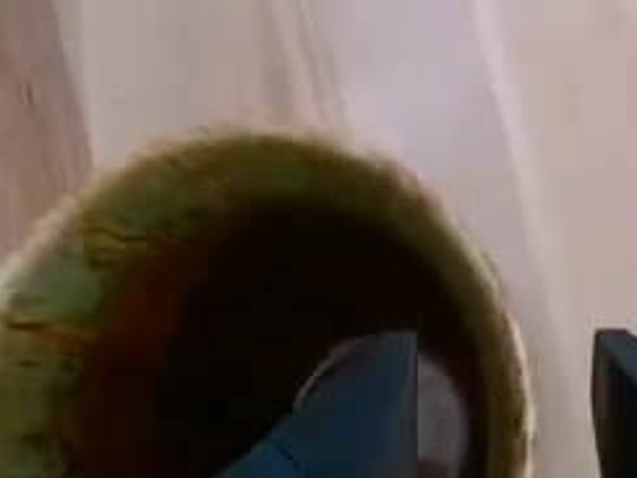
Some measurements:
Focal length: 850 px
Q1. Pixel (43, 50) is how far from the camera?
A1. 31.2 centimeters

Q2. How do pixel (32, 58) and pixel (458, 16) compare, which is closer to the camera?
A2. pixel (458, 16)

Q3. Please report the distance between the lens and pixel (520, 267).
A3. 24.4 centimeters

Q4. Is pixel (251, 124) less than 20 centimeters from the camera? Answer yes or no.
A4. no

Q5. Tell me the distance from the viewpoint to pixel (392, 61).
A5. 27.2 centimeters

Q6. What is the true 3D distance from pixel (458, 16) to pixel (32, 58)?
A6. 15.1 centimeters

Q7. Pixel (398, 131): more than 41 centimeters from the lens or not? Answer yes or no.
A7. no

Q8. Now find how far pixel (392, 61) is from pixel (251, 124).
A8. 5.0 centimeters

